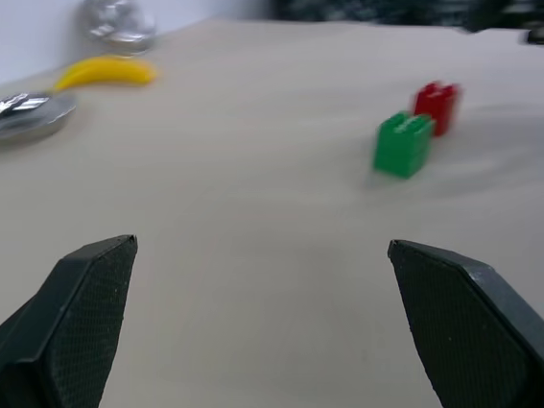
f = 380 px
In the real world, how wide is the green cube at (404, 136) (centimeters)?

about 4.5 cm

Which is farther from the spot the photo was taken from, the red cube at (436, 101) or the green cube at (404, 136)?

the red cube

